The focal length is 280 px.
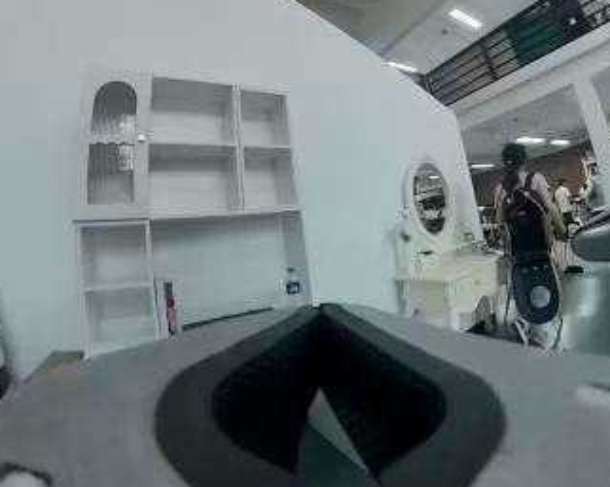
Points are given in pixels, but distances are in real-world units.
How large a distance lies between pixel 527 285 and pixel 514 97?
3.298 m

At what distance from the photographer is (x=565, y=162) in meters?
4.503

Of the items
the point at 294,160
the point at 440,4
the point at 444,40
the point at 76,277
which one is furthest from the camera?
the point at 444,40

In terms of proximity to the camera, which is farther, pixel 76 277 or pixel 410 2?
pixel 410 2

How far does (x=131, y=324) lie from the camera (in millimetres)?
1244

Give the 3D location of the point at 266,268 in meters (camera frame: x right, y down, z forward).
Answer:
(-0.211, 0.137, 1.592)

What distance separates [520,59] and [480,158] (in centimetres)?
215.0

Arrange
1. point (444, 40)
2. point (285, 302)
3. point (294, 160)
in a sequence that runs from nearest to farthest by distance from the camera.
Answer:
point (294, 160), point (285, 302), point (444, 40)

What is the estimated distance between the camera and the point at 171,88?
1.148 meters

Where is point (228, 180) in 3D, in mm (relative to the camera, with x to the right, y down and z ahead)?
(-386, -301, 1381)

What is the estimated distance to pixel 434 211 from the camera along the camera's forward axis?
217.6 centimetres

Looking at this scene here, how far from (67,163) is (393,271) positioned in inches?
78.62

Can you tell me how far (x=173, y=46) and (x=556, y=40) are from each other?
468.7 centimetres

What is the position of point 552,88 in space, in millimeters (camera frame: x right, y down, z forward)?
(3384, -1910, 2689)

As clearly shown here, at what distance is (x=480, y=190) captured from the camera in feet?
15.711

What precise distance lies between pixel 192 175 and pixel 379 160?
1260mm

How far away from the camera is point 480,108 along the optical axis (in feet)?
12.449

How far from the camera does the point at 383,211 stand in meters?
1.929

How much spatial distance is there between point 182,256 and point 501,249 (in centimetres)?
209.1

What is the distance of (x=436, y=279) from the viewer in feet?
5.422

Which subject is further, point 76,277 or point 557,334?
point 557,334

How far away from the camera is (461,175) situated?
2.356 meters

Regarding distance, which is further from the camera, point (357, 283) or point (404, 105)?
point (404, 105)
